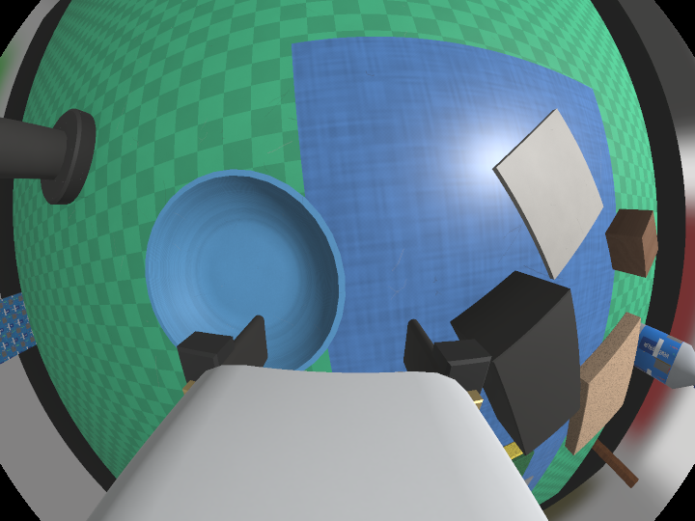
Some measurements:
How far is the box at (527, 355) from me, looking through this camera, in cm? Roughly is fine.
It's 10 centimetres away.
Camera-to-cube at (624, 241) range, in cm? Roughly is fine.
Somewhere near 12 centimetres.
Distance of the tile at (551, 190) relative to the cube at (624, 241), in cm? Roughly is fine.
Roughly 11 centimetres in a straight line.
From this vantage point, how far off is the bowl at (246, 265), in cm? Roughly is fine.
Its depth is about 13 centimetres.
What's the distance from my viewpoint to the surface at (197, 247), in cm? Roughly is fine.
Depth: 13 centimetres.
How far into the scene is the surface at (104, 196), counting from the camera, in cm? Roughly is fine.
13 centimetres, roughly.
